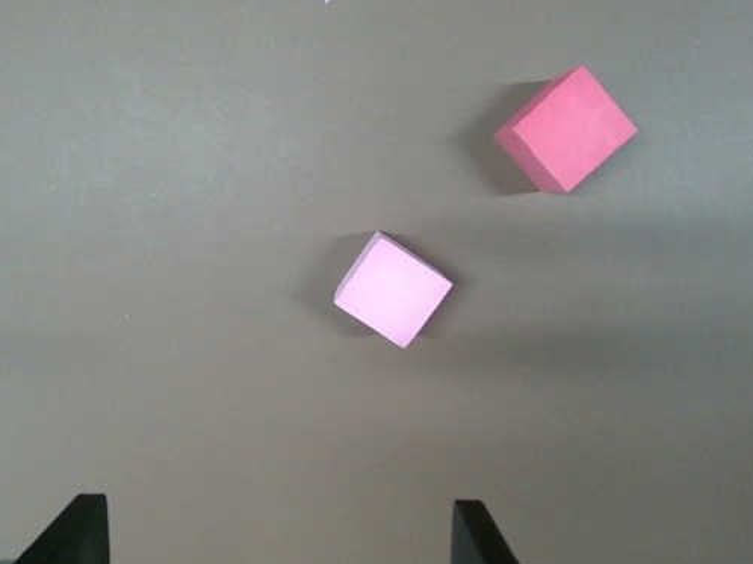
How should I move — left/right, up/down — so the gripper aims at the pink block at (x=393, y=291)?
right 6.5 cm and up 5.2 cm

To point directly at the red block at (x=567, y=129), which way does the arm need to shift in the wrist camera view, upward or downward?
up

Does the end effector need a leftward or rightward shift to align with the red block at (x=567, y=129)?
right

